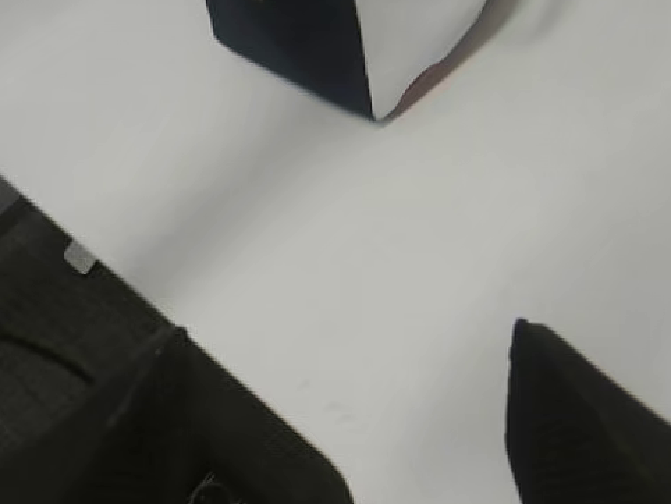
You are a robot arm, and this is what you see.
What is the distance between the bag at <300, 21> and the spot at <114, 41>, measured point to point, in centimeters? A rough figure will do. 17 centimeters.
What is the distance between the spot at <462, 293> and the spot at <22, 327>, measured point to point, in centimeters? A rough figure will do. 103 centimeters.
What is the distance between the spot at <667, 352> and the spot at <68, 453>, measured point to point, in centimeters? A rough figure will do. 37 centimeters.
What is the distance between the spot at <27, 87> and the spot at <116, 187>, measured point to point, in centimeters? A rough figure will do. 11 centimeters.
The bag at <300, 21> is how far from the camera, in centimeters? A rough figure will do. 41 centimeters.
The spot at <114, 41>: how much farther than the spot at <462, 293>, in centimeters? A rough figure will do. 10 centimeters.
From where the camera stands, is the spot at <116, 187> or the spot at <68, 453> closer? The spot at <68, 453>.
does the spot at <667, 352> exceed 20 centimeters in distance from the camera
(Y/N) Y.
